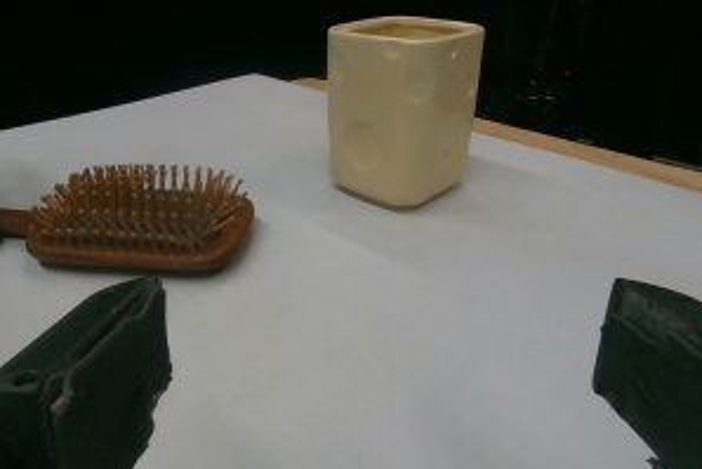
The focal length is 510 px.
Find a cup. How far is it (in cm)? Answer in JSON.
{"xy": [404, 60], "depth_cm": 29.3}
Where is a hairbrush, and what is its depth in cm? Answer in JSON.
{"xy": [144, 218], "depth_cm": 29.8}
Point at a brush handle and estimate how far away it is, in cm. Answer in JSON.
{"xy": [8, 222], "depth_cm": 32.4}
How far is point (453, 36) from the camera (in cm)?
29.9
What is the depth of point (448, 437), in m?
0.197
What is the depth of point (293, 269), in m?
0.294
